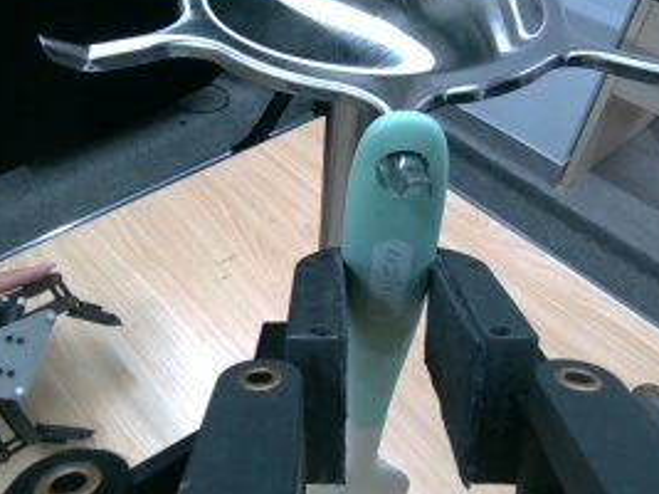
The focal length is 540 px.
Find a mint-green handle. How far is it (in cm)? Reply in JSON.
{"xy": [388, 243], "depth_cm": 9.7}
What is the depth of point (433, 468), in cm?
44.1
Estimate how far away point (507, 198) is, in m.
1.625
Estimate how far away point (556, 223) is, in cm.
155.8
